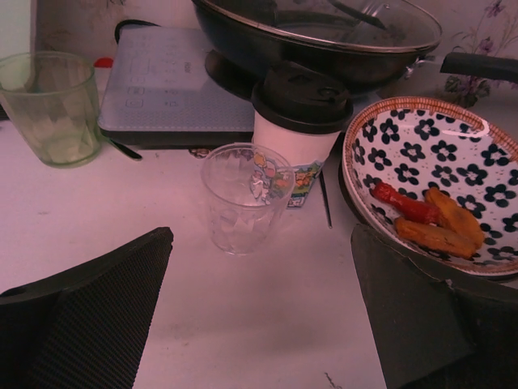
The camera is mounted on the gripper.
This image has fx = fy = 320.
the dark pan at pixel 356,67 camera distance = 0.307 meters
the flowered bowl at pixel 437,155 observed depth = 0.350 meters
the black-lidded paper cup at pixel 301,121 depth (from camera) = 0.244 meters
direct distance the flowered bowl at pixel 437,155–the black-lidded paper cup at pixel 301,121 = 0.196 meters
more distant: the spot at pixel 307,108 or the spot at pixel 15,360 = the spot at pixel 307,108
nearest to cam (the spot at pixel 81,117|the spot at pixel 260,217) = the spot at pixel 260,217
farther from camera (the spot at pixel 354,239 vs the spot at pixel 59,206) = the spot at pixel 59,206
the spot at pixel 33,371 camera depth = 0.066 meters
